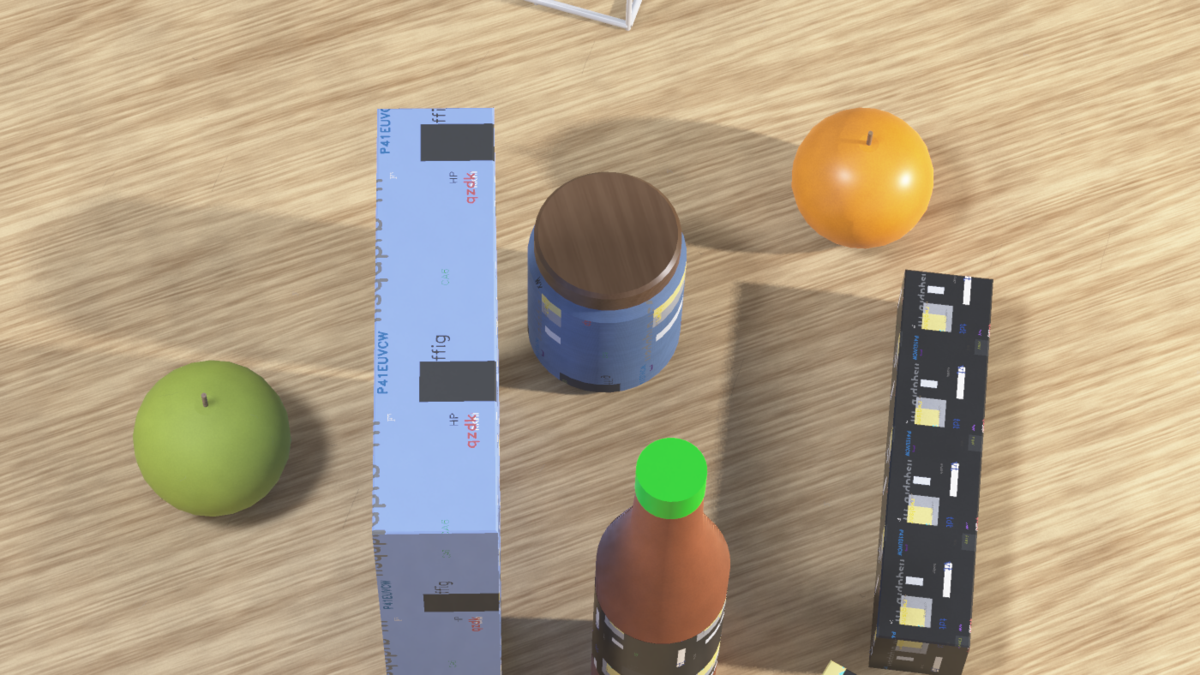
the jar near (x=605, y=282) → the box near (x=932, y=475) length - 0.19 meters
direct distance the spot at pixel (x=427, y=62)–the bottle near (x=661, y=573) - 0.43 meters
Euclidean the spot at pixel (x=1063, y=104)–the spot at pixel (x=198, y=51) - 0.47 meters
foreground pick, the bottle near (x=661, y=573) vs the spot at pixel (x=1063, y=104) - the bottle near (x=661, y=573)
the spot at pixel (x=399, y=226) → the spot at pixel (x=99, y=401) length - 0.32 meters
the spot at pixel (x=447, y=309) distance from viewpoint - 1.30 meters
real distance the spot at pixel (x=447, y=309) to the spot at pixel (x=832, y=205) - 0.34 meters
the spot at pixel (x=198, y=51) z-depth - 1.68 meters
